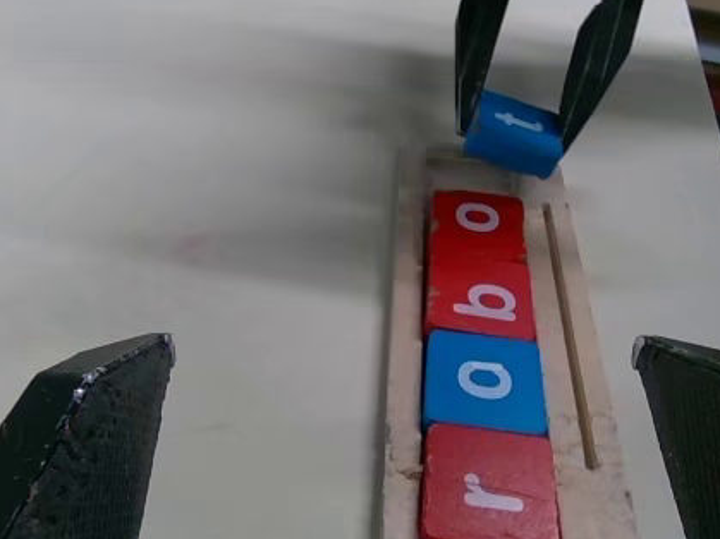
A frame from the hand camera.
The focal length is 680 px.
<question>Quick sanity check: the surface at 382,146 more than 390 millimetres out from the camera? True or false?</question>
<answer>false</answer>
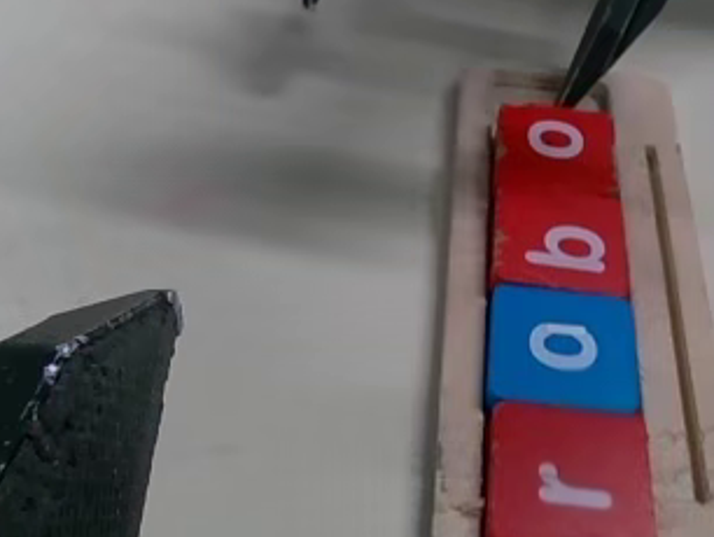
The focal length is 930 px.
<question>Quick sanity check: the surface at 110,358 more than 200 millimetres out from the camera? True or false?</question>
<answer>false</answer>
